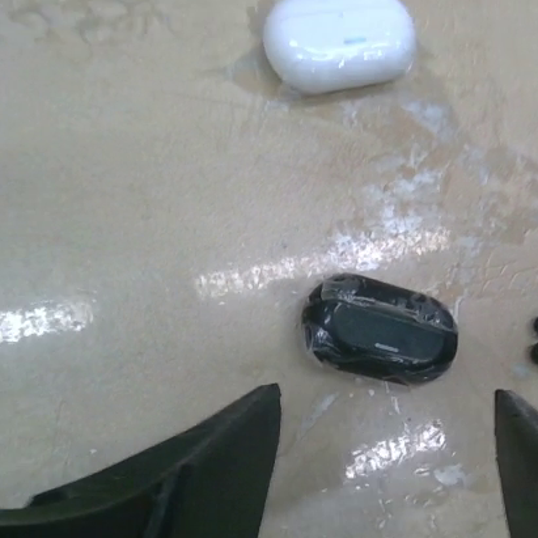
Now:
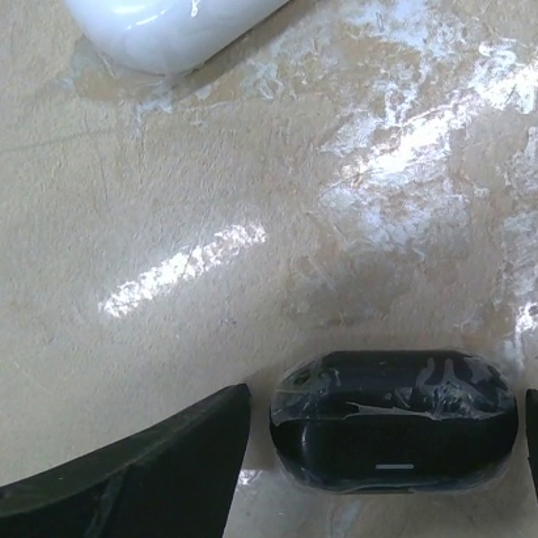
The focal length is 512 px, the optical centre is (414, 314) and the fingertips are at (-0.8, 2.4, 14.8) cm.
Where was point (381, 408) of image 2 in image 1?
[389, 305]
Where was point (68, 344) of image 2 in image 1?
[160, 226]
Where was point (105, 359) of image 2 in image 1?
[183, 244]
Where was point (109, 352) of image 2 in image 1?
[188, 240]
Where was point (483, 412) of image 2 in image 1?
[445, 327]
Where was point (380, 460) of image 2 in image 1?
[379, 340]
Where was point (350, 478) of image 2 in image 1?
[356, 348]
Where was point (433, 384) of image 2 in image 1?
[419, 302]
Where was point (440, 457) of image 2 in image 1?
[414, 349]
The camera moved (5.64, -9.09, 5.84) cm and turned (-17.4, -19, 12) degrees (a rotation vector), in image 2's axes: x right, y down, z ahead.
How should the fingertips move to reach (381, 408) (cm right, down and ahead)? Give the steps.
Match in image 1: (389, 305)
Lens distortion: small
Without the rotation = (389, 305) rotated by (17.4, 19, -12) degrees = (547, 127)
Disparity in y = 127 - 408 = -281 px
Pixels from centre = 127 - 314 = -187 px
Depth = (focal length · move down - pixels from centre · move ahead) / disparity = (512 · (-9.09) - (-187) · 5.84) / (-281) = (-4654.08 - (-1092.08)) / (-281) = -3562 / (-281) = 12.7 cm
Right of the camera = (x - centre x) · depth / focal length = (381 - 414) · 12.7 / 512 = -0.8 cm
Down from the camera = (y - centre y) · depth / focal length = (408 - 314) · 12.7 / 512 = 2.3 cm
Offset = (right, down, depth) - fingertips = (-0.8, 2.3, 12.7) - (-0.8, 2.4, 14.8) = (0.0, -0.1, -2.1) cm
Is that point where the fingertips would close? maybe
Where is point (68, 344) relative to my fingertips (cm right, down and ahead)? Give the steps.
Match in image 1: (160, 226)
Lens distortion: small
Without the rotation = (160, 226) rotated by (17.4, 19, -12) degrees = (307, 110)
Disparity in x = 307 - 68 = 239 px
Pixels from centre = 307 - 414 = -107 px
Depth = (focal length · move right - pixels from centre · move ahead) / disparity = (512 · 5.64 - (-107) · 5.84) / 239 = (2887.68 - (-624.88)) / 239 = 3512.56 / 239 = 14.7 cm
Right of the camera ≈ -10.1 cm
Down from the camera ≈ 0.9 cm
Offset = (right, down, depth) - fingertips = (-10.1, 0.9, 14.7) - (-0.8, 2.4, 14.8) = (-9.3, -1.5, -0.1) cm
Is that point where the fingertips would close? no
